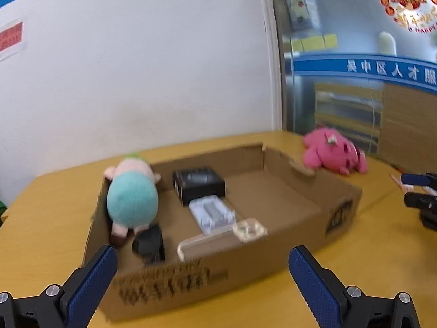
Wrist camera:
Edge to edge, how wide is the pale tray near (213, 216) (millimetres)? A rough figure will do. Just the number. 68
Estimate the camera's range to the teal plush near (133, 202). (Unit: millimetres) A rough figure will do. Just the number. 328
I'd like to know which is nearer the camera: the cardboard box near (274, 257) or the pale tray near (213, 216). cardboard box
